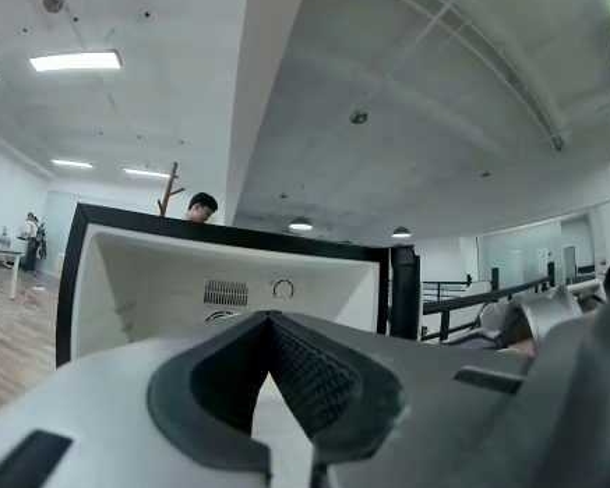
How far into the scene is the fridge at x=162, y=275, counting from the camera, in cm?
33.9 cm

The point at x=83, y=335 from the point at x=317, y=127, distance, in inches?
139.1 in

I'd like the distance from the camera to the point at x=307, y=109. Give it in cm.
265.4 cm

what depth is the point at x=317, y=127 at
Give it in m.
3.057 m

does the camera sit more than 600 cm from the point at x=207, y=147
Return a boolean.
False

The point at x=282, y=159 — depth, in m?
3.931 m

